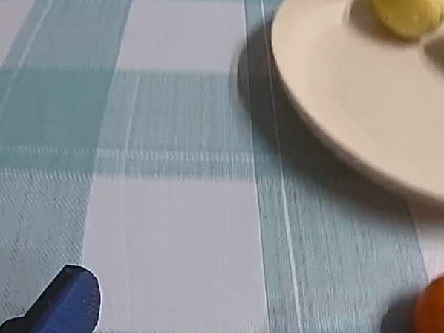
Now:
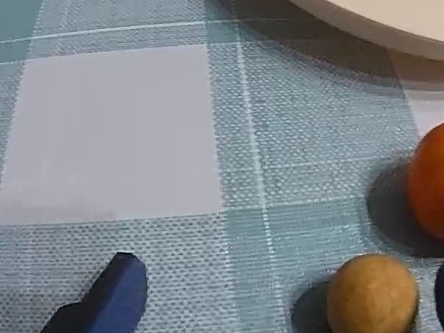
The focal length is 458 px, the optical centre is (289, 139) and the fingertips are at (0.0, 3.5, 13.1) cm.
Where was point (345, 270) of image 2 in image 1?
out of view
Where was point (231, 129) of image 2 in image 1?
[275, 262]
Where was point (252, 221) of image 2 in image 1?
out of view
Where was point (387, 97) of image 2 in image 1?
[402, 237]
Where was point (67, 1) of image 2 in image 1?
[128, 119]
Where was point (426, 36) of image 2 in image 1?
[439, 190]
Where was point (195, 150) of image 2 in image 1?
[246, 278]
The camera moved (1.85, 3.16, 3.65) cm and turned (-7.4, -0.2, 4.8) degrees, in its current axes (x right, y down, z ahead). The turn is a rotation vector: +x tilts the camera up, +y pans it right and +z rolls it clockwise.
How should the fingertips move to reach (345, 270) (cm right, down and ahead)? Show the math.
Match in image 1: out of view, so can't triangulate
Estimated depth: about 11.7 cm
Right of the camera: about 1.5 cm
Down from the camera: about 3.5 cm
From the fingertips = (right, down, depth) - fingertips = (1.5, 3.5, 11.7) - (0.0, 3.5, 13.1) = (1.5, 0.0, -1.4) cm
If I closed now, would that point be between the fingertips? yes
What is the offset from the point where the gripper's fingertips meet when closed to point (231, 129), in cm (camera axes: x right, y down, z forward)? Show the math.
Match in image 1: (275, 262)
Lens distortion: small
Corrected for the turn = (275, 262) rotated by (7.4, 0.2, -4.8) degrees = (285, 201)
Parallax in y = 201 - 129 = 72 px
Pixels from centre = 201 - 139 = 62 px
Depth = (focal length * move down - pixels from centre * move ahead) / parallax = (458 * 3.16 - 62 * 3.65) / 72 = (1447.28 - 226.3) / 72 = 1220.98 / 72 = 17.0 cm
Right of the camera = (x - centre x) * depth / focal length = (231 - 289) * 17.0 / 458 = -2.2 cm
Down from the camera = (y - centre y) * depth / focal length = (129 - 139) * 17.0 / 458 = -0.4 cm
From the fingertips = (right, down, depth) - fingertips = (-2.2, -0.4, 17.0) - (0.0, 3.5, 13.1) = (-2.2, -3.9, 3.9) cm
If I closed now, would that point be between the fingertips? no
